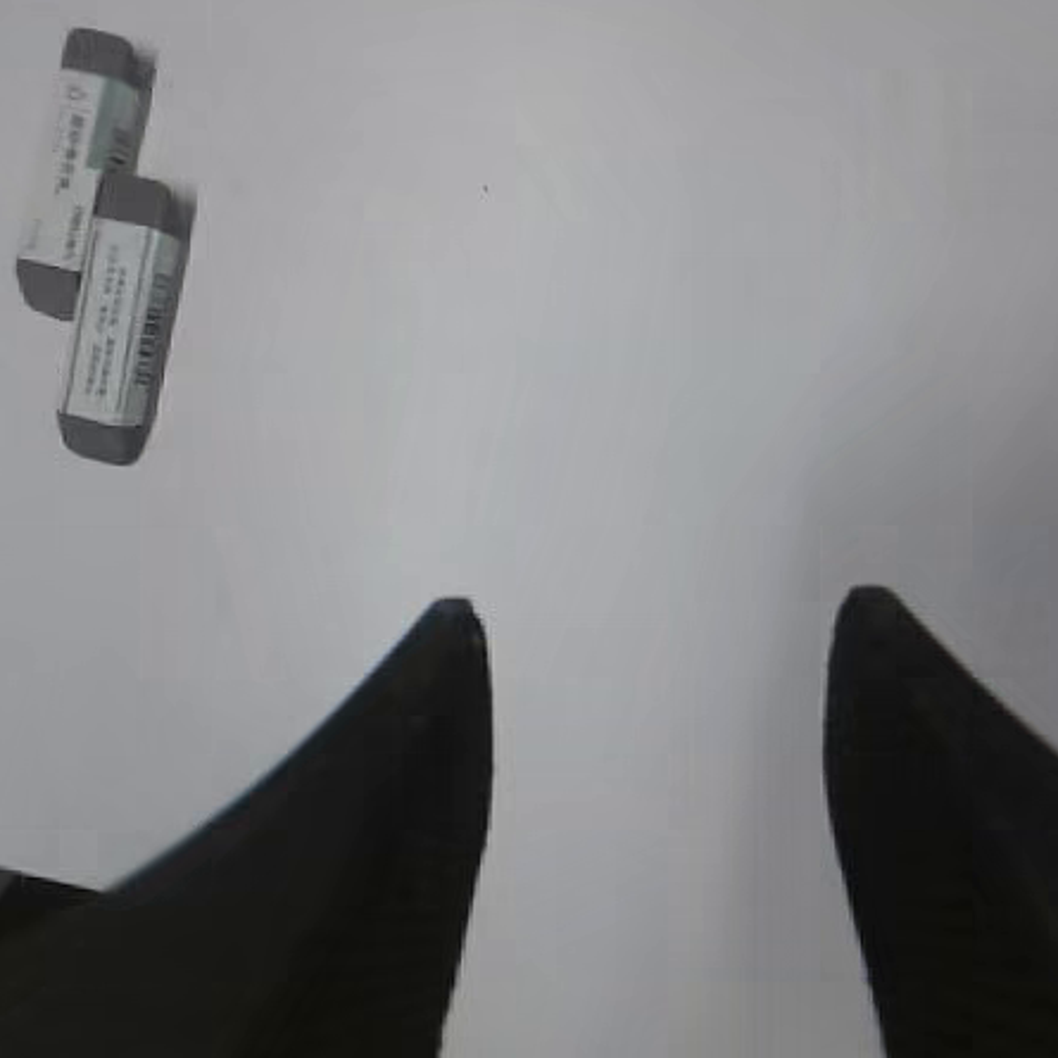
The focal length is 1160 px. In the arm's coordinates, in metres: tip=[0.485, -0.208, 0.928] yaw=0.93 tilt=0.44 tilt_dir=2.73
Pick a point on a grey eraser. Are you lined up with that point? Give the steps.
Grey eraser: pixel (93, 124)
Spot straight below the gripper: (717, 555)
Offset right in the image ≈ -0.142 m
Offset up in the image ≈ 0.100 m
Image right, in the arm's axes = (cos(yaw), sin(yaw)) = (cos(0.93), sin(0.93)) = (0.598, 0.802)
Image up, in the arm's axes = (-sin(yaw), cos(yaw)) = (-0.802, 0.598)
Move = offset right × image right + offset up × image up = -0.142 × (0.598, 0.802) + 0.100 × (-0.802, 0.598) = (-0.165, -0.054) m
Goal = tip + move = (0.485, -0.208) + (-0.165, -0.054) = (0.320, -0.262) m
Distance to move = √((-0.165)² + (-0.054)²) = 0.174 m
Lined up (within 0.02 m)? 0.174 ≥ 0.02, so no
